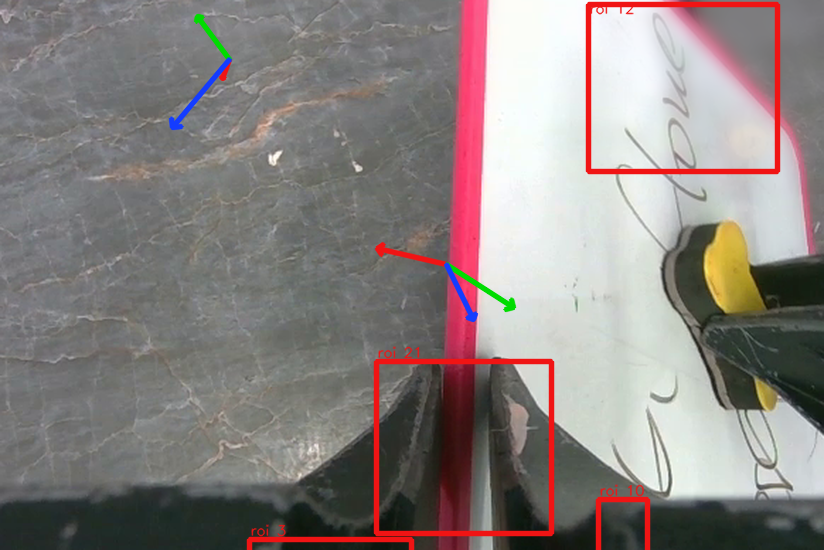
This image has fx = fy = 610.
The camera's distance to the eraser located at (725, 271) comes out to 22.1 cm.
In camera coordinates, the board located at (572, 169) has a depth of 18.9 cm.
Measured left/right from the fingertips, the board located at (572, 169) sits 3.3 cm right.
